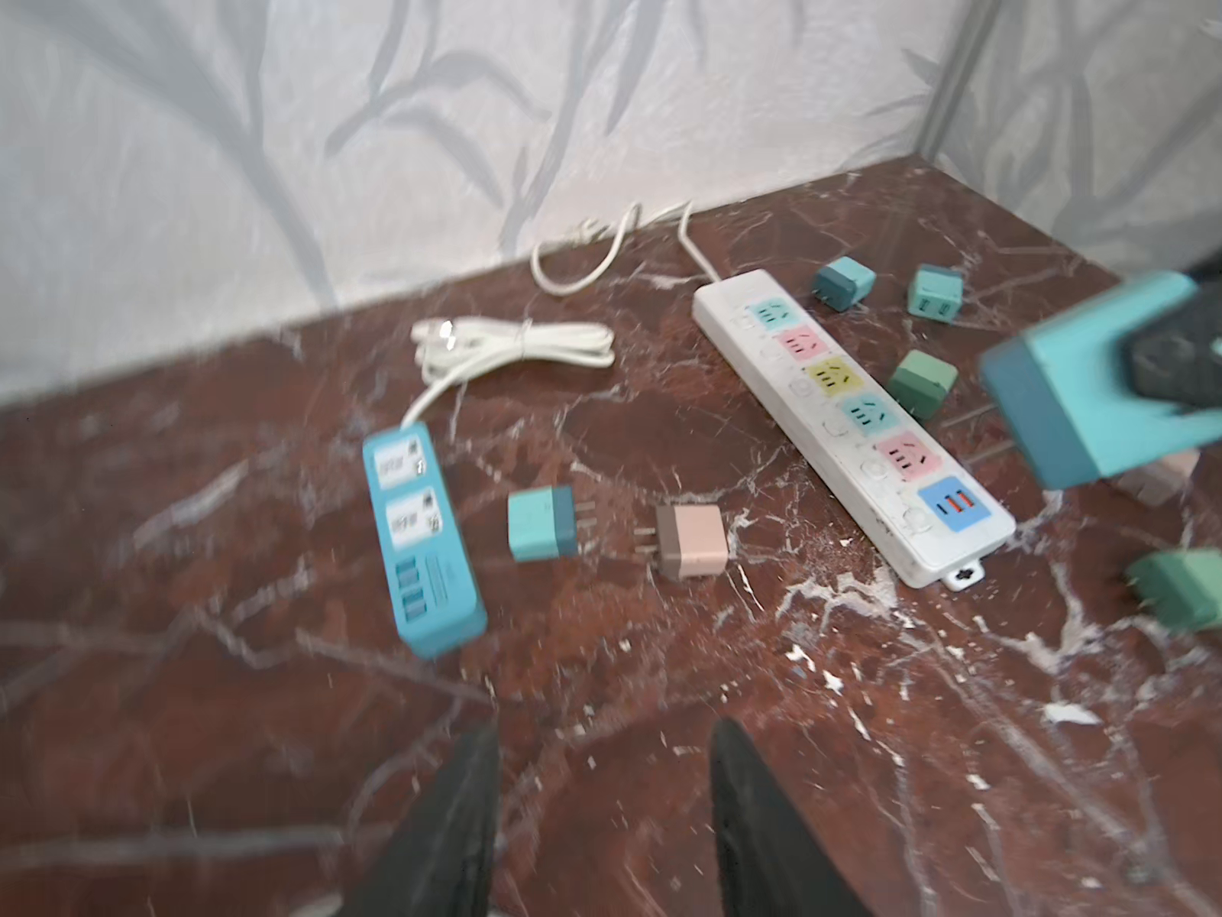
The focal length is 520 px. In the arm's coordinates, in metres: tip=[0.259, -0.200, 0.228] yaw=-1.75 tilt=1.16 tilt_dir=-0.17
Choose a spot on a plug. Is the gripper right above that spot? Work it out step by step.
Plug: pixel (543, 523)
Where the gripper would land: (604, 856)
Offset right in the picture ≈ -0.040 m
Offset up in the picture ≈ 0.170 m
Picture right, in the arm's axes = (cos(yaw), sin(yaw)) = (cos(-1.75), sin(-1.75)) = (-0.178, -0.984)
Picture up, in the arm's axes = (-sin(yaw), cos(yaw)) = (0.984, -0.178)
Move = offset right × picture right + offset up × picture up = -0.040 × (-0.178, -0.984) + 0.170 × (0.984, -0.178) = (0.174, 0.009) m
Goal = tip + move = (0.259, -0.200) + (0.174, 0.009) = (0.433, -0.191) m
Length of the move = √(0.174² + 0.009²) = 0.174 m
Lined up (within 0.02 m)? 0.174 ≥ 0.02, so no
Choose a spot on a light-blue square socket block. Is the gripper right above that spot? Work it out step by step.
Light-blue square socket block: pixel (1088, 428)
Where the gripper would land: (604, 856)
Offset right in the picture ≈ 0.132 m
Offset up in the picture ≈ 0.071 m
Picture right, in the arm's axes = (cos(yaw), sin(yaw)) = (cos(-1.75), sin(-1.75)) = (-0.178, -0.984)
Picture up, in the arm's axes = (-sin(yaw), cos(yaw)) = (0.984, -0.178)
Move = offset right × picture right + offset up × picture up = 0.132 × (-0.178, -0.984) + 0.071 × (0.984, -0.178) = (0.046, -0.143) m
Goal = tip + move = (0.259, -0.200) + (0.046, -0.143) = (0.305, -0.343) m
Length of the move = √(0.046² + (-0.143)²) = 0.150 m
Lined up (within 0.02 m)? 0.150 ≥ 0.02, so no
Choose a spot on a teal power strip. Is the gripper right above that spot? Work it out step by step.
Teal power strip: pixel (426, 565)
Where the gripper would land: (604, 856)
Offset right in the picture ≈ -0.113 m
Offset up in the picture ≈ 0.140 m
Picture right, in the arm's axes = (cos(yaw), sin(yaw)) = (cos(-1.75), sin(-1.75)) = (-0.178, -0.984)
Picture up, in the arm's axes = (-sin(yaw), cos(yaw)) = (0.984, -0.178)
Move = offset right × picture right + offset up × picture up = -0.113 × (-0.178, -0.984) + 0.140 × (0.984, -0.178) = (0.158, 0.086) m
Goal = tip + move = (0.259, -0.200) + (0.158, 0.086) = (0.417, -0.114) m
Length of the move = √(0.158² + 0.086²) = 0.180 m
Lined up (within 0.02 m)? 0.180 ≥ 0.02, so no
